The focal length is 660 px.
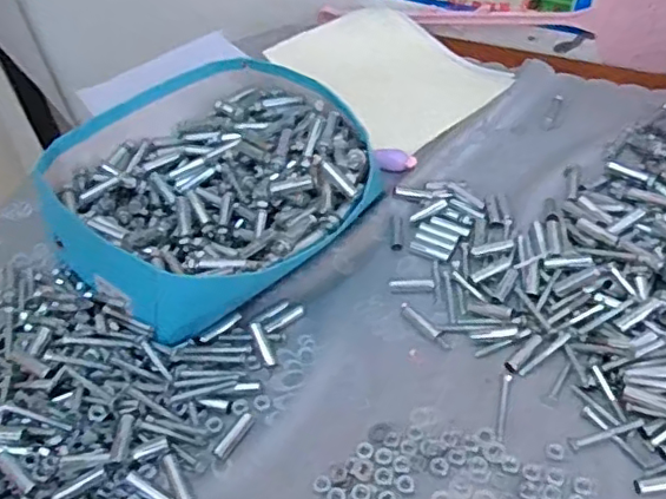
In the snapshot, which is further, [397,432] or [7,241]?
[7,241]

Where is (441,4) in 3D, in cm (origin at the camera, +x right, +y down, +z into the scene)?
(14.2, -32.1, 86.9)

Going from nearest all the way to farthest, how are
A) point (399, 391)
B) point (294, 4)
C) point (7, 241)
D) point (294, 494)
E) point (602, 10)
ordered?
point (294, 494) < point (399, 391) < point (7, 241) < point (602, 10) < point (294, 4)

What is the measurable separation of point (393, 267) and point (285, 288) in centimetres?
10.0

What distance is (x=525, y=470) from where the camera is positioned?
1.537ft

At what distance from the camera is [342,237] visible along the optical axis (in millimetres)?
630

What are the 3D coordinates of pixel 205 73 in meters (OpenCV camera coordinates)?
(-0.138, -0.191, 0.721)

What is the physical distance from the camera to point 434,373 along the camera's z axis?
1.741 feet

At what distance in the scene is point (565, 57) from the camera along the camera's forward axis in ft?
2.771

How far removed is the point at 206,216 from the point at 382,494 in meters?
0.298

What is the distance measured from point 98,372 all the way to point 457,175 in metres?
0.389

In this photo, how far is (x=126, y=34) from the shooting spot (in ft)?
4.133

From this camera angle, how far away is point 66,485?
18.56 inches

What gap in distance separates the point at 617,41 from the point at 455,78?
19.5 cm

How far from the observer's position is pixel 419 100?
0.821 m

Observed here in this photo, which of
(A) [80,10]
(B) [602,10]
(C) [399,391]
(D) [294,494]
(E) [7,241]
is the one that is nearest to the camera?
(D) [294,494]

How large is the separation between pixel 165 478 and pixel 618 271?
39.5 cm

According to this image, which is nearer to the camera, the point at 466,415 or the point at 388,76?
the point at 466,415

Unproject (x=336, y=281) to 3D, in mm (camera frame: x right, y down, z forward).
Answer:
(3, 29, 602)

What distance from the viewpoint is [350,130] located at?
0.631 meters

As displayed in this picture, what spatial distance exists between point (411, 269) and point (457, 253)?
0.149 ft

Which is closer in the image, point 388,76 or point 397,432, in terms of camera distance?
point 397,432

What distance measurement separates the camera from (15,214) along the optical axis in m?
0.660
